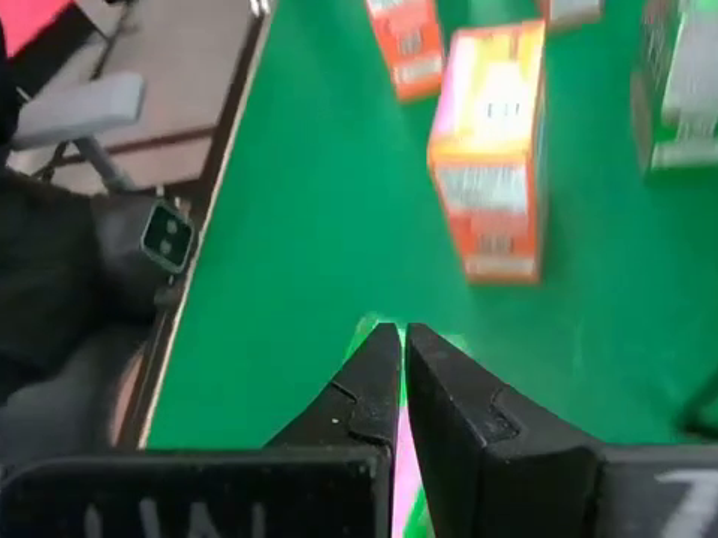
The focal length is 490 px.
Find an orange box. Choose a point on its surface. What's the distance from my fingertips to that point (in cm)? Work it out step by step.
Where the fingertips would meet: at (409, 349), depth ≈ 10.9 cm
Orange box: at (489, 150), depth ≈ 19.2 cm
Ahead = object depth − fingertip depth = 19.2 − 10.9 = 8.3 cm
Right of the fingertips ≈ 4.0 cm
Down from the fingertips ≈ -6.4 cm
Straight-line distance = √(ahead² + right² + down²) = √(8.3² + 4.0² + (-6.4)²) = 11.2 cm
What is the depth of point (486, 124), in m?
0.197
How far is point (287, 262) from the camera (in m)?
0.351
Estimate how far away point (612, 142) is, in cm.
30.6
